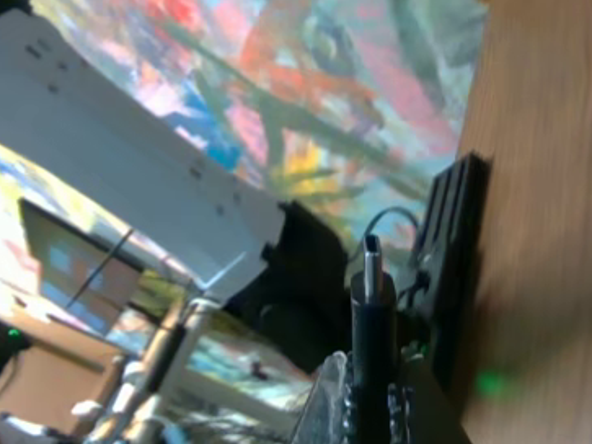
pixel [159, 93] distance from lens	124 centimetres.
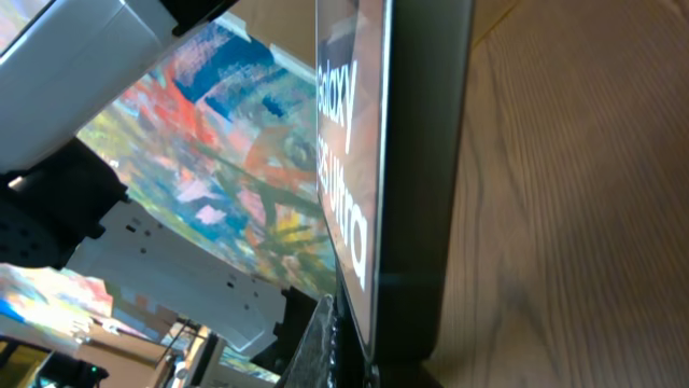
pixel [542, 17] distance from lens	50 centimetres.
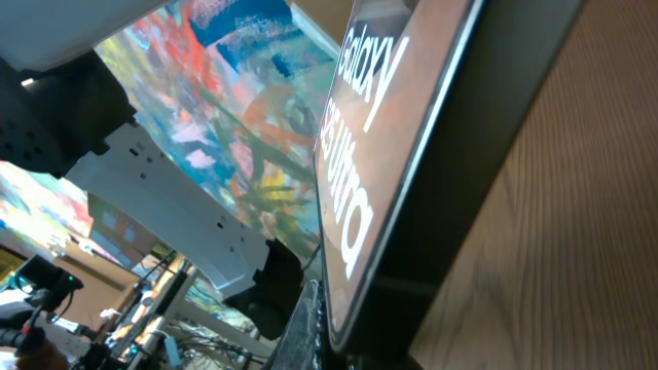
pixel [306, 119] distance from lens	98 centimetres.
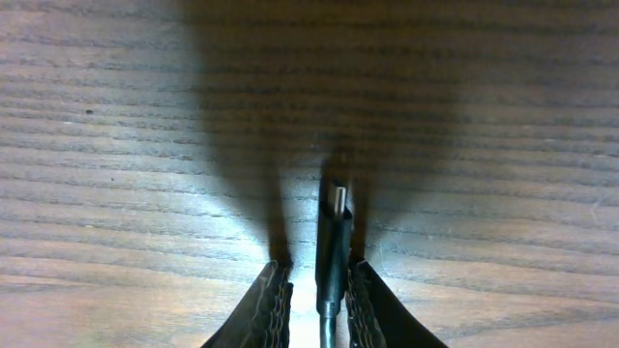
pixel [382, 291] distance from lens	7 centimetres.
